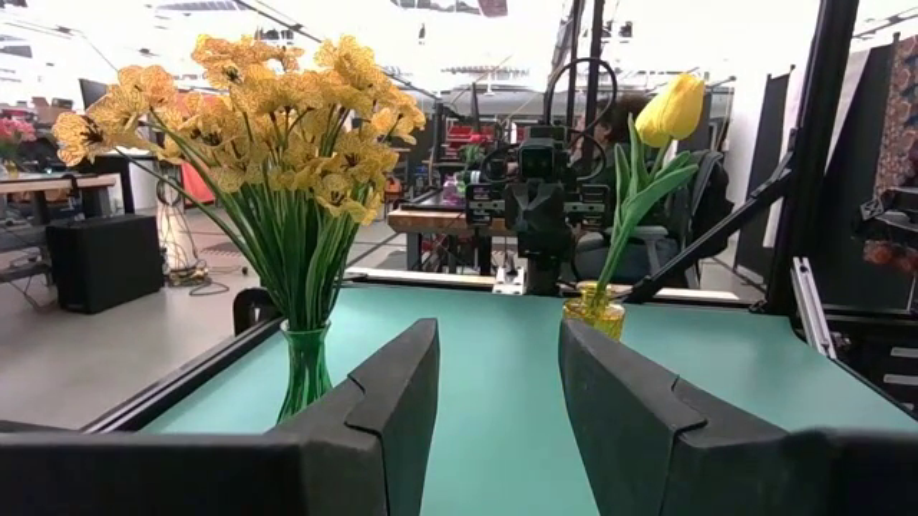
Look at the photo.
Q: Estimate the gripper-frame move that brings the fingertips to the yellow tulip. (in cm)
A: 17.5cm right / 3.8cm up / 33.7cm forward
